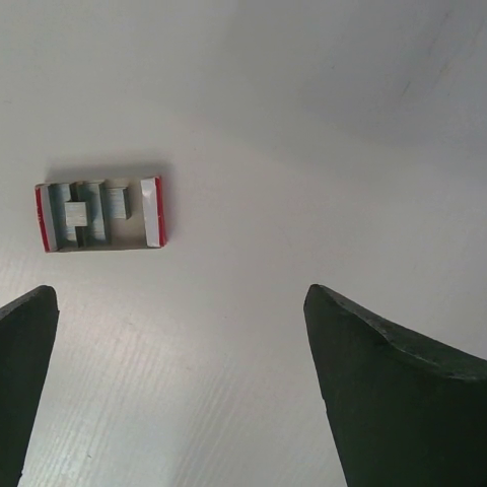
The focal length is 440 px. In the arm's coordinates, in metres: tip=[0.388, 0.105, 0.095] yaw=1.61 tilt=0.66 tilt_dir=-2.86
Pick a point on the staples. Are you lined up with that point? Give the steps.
Staples: pixel (91, 215)
Where the gripper would land if lowered vertically: (210, 235)
Offset right in the picture ≈ -0.065 m
Offset up in the picture ≈ 0.009 m
Picture right, in the arm's axes = (cos(yaw), sin(yaw)) = (cos(1.61), sin(1.61)) = (-0.039, 0.999)
Picture up, in the arm's axes = (-sin(yaw), cos(yaw)) = (-0.999, -0.039)
Move = offset right × picture right + offset up × picture up = -0.065 × (-0.039, 0.999) + 0.009 × (-0.999, -0.039) = (-0.006, -0.065) m
Target = tip + move = (0.388, 0.105) + (-0.006, -0.065) = (0.382, 0.040) m
Distance to move = √((-0.006)² + (-0.065)²) = 0.065 m
Lined up (within 0.02 m)? 0.065 ≥ 0.02, so no
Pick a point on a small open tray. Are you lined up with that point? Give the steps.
Small open tray: pixel (156, 211)
Where the gripper would land if lowered vertically: (210, 235)
Offset right in the picture ≈ -0.028 m
Offset up in the picture ≈ 0.013 m
Picture right, in the arm's axes = (cos(yaw), sin(yaw)) = (cos(1.61), sin(1.61)) = (-0.039, 0.999)
Picture up, in the arm's axes = (-sin(yaw), cos(yaw)) = (-0.999, -0.039)
Move = offset right × picture right + offset up × picture up = -0.028 × (-0.039, 0.999) + 0.013 × (-0.999, -0.039) = (-0.012, -0.028) m
Target = tip + move = (0.388, 0.105) + (-0.012, -0.028) = (0.376, 0.077) m
Distance to move = √((-0.012)² + (-0.028)²) = 0.030 m
Lined up (within 0.02 m)? 0.030 ≥ 0.02, so no
